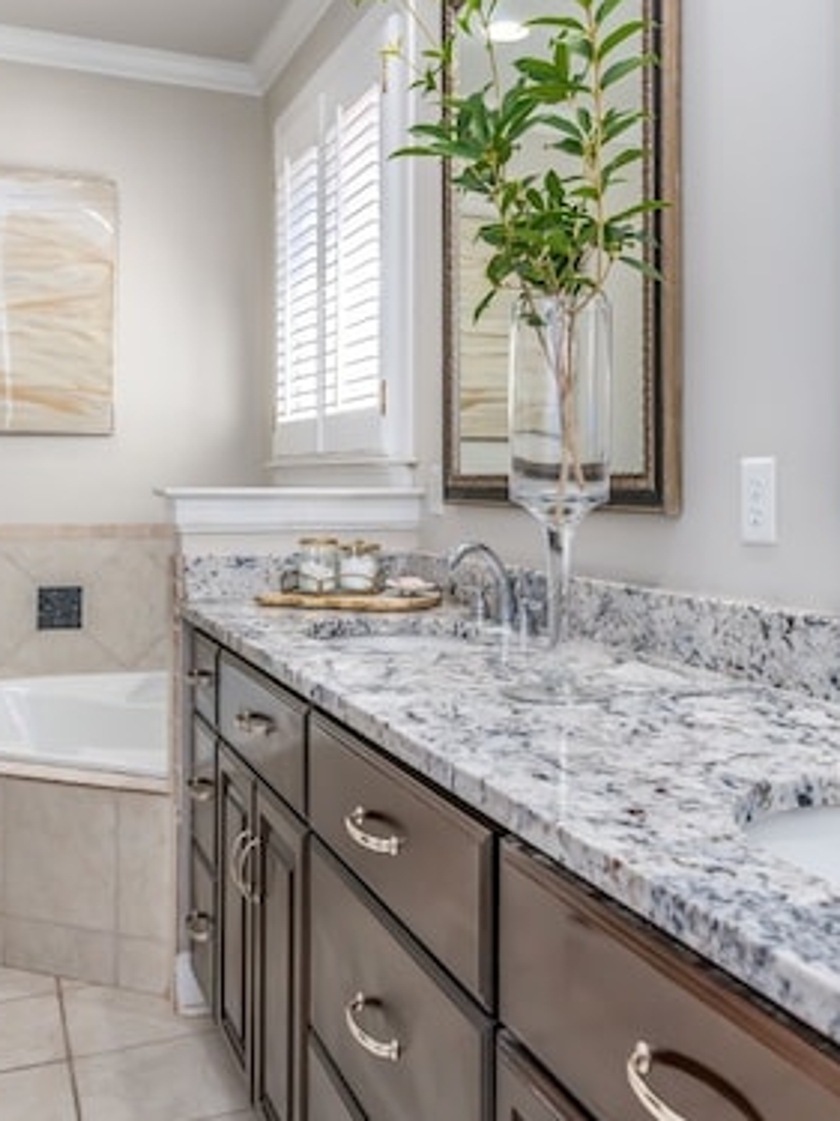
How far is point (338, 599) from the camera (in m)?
2.283
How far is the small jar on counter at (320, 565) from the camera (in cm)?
242.6
